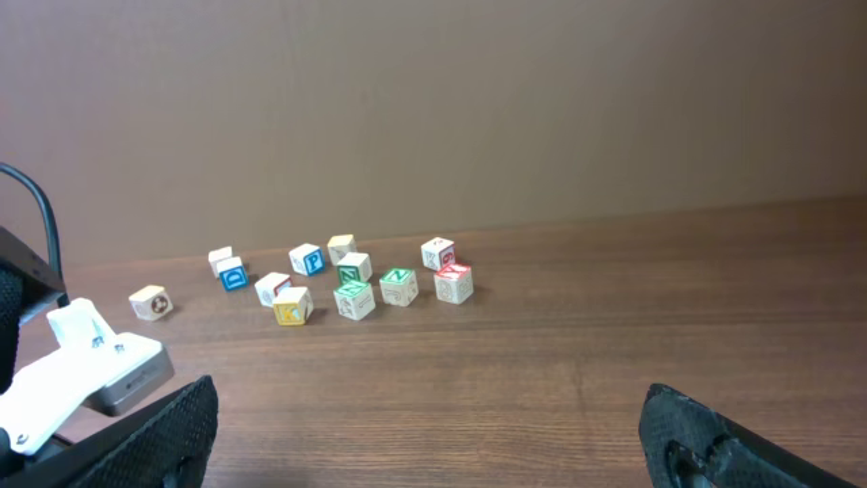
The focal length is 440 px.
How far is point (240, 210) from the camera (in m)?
0.662
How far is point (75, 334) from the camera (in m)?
0.254
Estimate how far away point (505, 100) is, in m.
0.561
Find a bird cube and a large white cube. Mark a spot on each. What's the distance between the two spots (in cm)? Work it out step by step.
Bird cube: pixel (398, 285), depth ~ 46.7 cm
Large white cube: pixel (453, 278), depth ~ 45.9 cm
Difference across the image ~ 5.8 cm
Depth difference = 46.7 - 45.9 = 0.8 cm
Straight-line distance = sqrt(difference across the image**2 + depth difference**2) = sqrt(5.8**2 + 0.8**2) = 5.9 cm
